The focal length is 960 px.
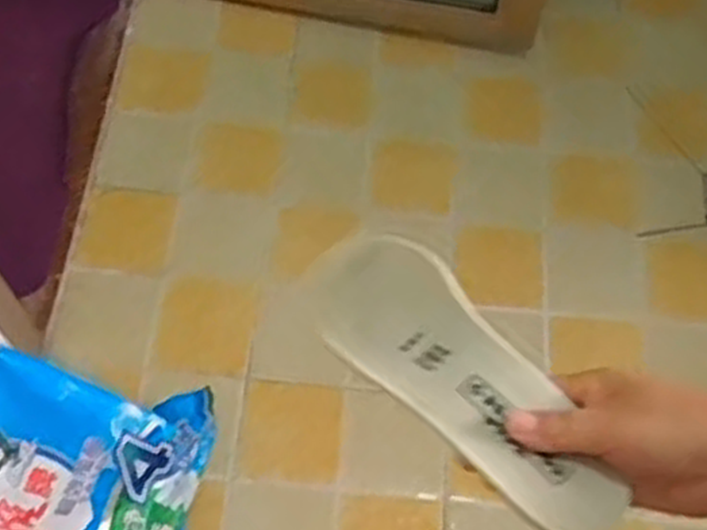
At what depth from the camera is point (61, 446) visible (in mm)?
1246

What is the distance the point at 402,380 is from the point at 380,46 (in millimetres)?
1465

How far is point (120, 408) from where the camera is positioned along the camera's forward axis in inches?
49.91

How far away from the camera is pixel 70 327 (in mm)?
1555

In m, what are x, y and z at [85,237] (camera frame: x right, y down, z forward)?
(-0.459, -0.049, 1.640)

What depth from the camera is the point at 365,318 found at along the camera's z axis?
58.9 cm

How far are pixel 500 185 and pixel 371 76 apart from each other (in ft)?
1.351

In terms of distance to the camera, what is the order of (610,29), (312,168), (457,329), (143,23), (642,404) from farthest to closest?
1. (610,29)
2. (143,23)
3. (312,168)
4. (457,329)
5. (642,404)

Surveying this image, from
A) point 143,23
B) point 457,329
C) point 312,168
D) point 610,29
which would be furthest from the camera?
point 610,29

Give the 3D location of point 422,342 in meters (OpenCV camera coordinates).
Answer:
(0.041, 0.045, 0.569)

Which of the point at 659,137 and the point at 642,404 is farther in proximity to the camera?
the point at 659,137

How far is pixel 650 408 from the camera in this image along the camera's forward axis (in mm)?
505

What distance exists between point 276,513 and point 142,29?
978mm

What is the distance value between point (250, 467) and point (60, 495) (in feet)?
0.997

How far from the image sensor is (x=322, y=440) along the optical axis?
1.437m

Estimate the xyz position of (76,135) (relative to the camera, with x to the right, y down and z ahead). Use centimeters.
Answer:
(-50.6, -23.7, 173.3)

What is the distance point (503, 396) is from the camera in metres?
0.536

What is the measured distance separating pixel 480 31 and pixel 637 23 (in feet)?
1.461

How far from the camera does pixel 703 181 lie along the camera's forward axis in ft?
5.785

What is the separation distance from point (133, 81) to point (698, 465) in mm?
1565

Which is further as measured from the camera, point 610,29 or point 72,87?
point 610,29

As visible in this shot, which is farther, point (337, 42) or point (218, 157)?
point (337, 42)

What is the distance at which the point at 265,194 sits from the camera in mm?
1671
